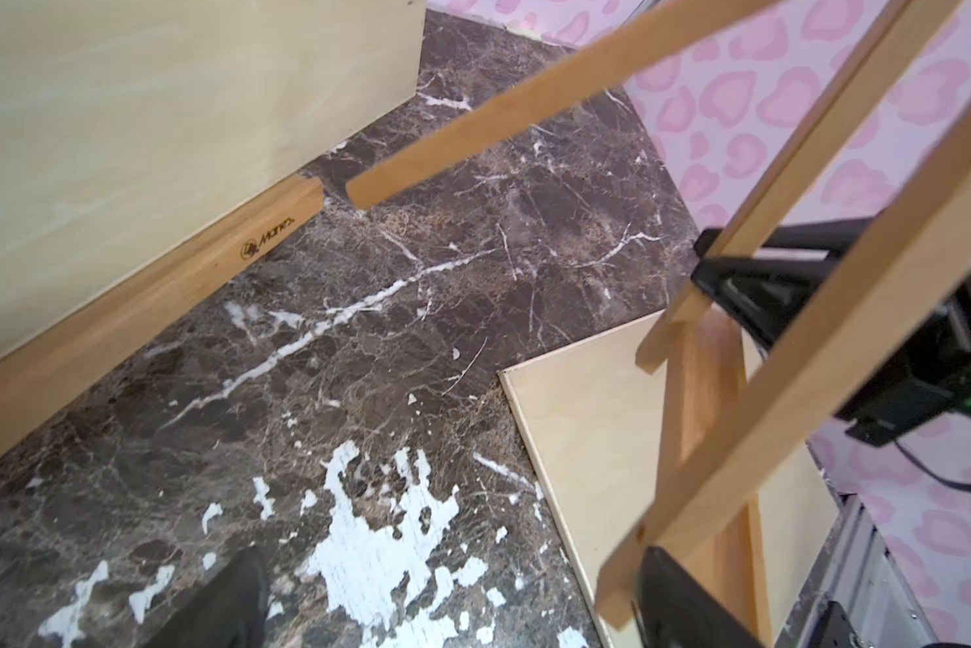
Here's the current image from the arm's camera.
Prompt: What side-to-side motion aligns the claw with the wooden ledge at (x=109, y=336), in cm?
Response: About 13.3 centimetres to the left, I think.

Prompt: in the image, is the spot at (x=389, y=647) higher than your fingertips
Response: No.

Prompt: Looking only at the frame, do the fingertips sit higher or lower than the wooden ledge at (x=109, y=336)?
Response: The fingertips are lower in the frame.

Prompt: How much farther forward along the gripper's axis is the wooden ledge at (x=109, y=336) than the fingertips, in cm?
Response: Roughly 8.7 centimetres.

